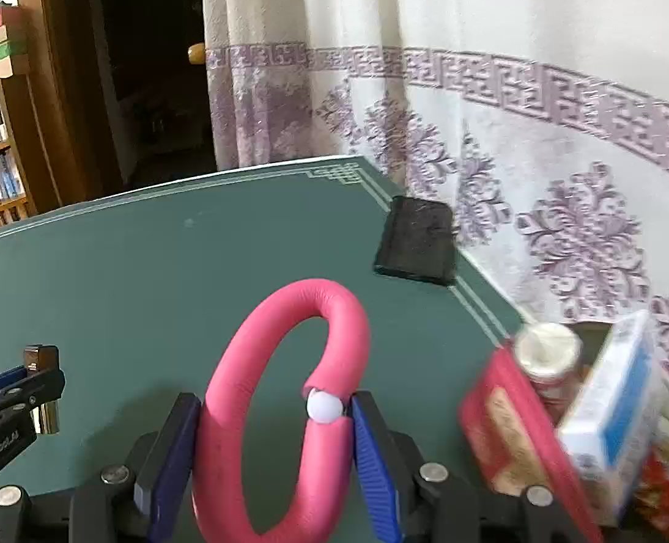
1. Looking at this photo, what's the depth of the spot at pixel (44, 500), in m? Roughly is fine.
That's 0.05 meters.
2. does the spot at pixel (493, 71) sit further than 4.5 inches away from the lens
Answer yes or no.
Yes
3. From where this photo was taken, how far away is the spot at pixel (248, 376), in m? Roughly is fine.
I'd say 0.11 meters.
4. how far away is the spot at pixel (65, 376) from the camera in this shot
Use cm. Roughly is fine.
The depth is 24 centimeters.
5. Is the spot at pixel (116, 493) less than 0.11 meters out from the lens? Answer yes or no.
Yes
